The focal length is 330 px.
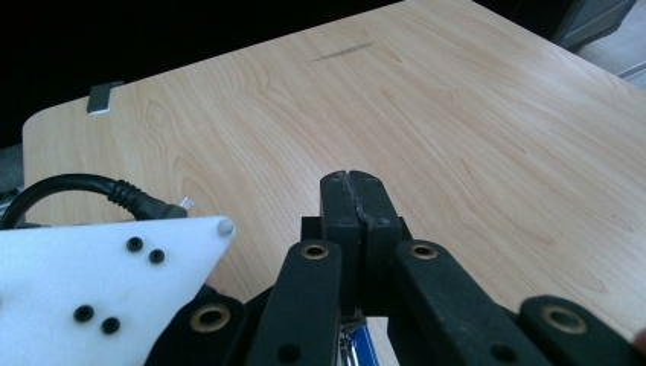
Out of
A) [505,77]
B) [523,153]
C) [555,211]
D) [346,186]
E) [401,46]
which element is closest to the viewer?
[346,186]

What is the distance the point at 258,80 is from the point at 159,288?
1.048ft

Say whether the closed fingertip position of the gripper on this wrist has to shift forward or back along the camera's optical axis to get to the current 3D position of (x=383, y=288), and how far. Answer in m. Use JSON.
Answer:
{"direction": "back", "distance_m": 0.033}

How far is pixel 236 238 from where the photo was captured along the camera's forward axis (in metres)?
0.26

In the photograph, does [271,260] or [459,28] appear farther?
[459,28]

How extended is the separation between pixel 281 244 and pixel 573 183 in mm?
255

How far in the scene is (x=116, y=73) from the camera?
529 millimetres

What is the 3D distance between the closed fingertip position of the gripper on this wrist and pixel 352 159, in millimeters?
195

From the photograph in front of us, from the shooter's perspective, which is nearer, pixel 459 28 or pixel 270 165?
pixel 270 165

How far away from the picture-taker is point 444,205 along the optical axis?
0.893 ft

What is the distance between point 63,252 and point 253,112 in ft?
0.90

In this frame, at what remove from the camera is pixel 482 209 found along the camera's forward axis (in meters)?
0.27

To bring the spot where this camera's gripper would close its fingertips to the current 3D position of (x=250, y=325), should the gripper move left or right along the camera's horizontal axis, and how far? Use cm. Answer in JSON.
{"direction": "left", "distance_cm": 2.1}

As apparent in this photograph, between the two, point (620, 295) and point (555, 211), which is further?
point (555, 211)

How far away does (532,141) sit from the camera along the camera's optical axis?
316mm

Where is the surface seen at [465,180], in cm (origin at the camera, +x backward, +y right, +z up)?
(-28.7, 12.4, 0.2)

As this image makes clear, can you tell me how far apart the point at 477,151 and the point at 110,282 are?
303 millimetres

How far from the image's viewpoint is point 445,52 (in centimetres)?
40.8

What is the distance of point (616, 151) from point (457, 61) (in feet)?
0.60

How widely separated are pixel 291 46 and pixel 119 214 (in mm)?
279

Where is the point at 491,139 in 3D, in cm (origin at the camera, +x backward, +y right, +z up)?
(-31.7, 16.3, 4.1)

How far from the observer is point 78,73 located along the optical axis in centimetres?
50.4

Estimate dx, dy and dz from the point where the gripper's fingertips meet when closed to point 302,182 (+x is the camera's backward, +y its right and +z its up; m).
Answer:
(-0.176, -0.026, 0.007)

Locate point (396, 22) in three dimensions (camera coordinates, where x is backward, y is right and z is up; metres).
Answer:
(-0.456, 0.103, 0.222)

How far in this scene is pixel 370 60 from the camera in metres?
0.40

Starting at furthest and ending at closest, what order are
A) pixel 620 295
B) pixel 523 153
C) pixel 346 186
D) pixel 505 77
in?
pixel 505 77 > pixel 523 153 > pixel 620 295 > pixel 346 186

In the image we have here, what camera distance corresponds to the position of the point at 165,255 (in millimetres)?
101
